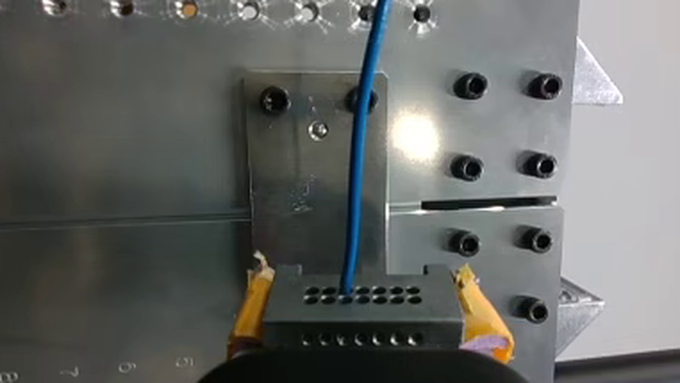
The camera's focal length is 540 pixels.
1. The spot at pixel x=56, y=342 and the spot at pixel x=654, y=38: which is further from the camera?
The spot at pixel x=654, y=38
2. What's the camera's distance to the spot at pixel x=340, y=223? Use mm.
196 millimeters
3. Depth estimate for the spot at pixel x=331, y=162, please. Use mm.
192 millimeters
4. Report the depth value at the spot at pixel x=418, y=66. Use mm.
196 millimeters
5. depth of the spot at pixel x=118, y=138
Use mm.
184 millimeters
